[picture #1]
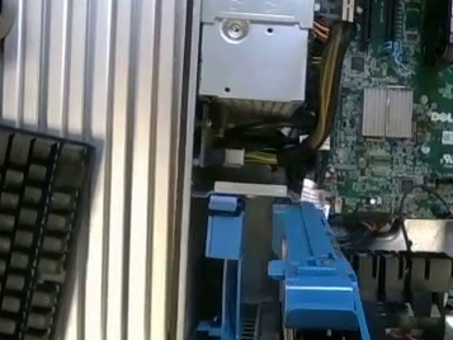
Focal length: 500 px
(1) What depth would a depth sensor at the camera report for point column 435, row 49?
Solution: I'd say 382mm.
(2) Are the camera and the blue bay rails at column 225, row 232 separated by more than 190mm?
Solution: yes
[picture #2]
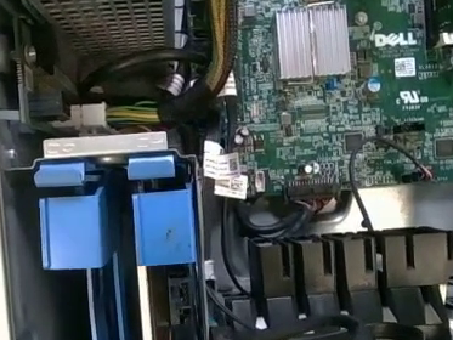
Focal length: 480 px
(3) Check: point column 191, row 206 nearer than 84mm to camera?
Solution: no
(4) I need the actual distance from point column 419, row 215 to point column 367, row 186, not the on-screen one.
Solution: Straight line: 46mm.
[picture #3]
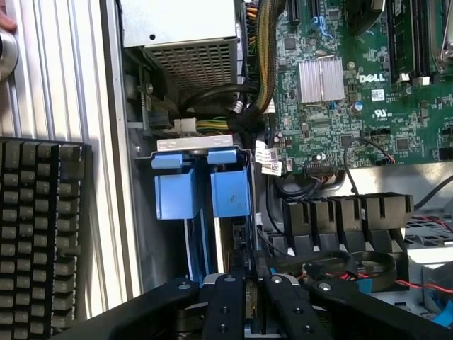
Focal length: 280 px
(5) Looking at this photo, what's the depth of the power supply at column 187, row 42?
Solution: Maybe 152mm.
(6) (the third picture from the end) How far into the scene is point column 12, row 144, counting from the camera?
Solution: The camera is 444mm from point column 12, row 144.
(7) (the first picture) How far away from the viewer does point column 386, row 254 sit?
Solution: Approximately 379mm.
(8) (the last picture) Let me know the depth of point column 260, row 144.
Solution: 242mm.
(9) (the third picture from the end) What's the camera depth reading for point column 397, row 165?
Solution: Roughly 437mm from the viewpoint.
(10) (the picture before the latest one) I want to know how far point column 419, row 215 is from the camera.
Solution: Looks like 337mm.
